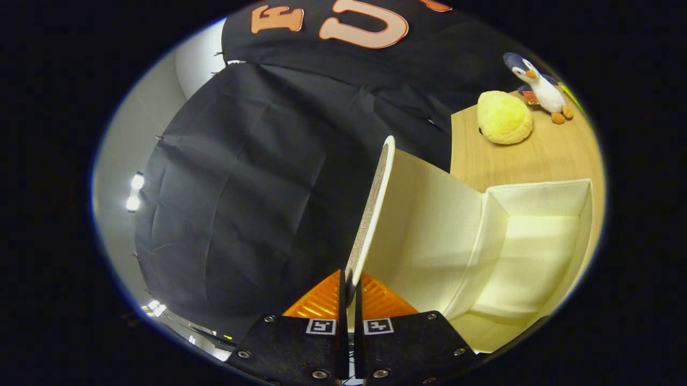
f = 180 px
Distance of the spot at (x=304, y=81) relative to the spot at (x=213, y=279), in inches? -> Approximately 50.0 inches.
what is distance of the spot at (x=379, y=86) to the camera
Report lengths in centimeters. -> Roughly 68.9 centimeters from the viewpoint.
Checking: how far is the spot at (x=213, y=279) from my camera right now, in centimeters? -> The camera is 60.7 centimeters from the spot at (x=213, y=279).
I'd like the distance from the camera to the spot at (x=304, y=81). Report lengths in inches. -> Roughly 27.6 inches.
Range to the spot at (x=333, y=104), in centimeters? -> Approximately 77.1 centimeters.
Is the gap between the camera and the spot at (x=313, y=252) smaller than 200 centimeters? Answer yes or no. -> Yes.
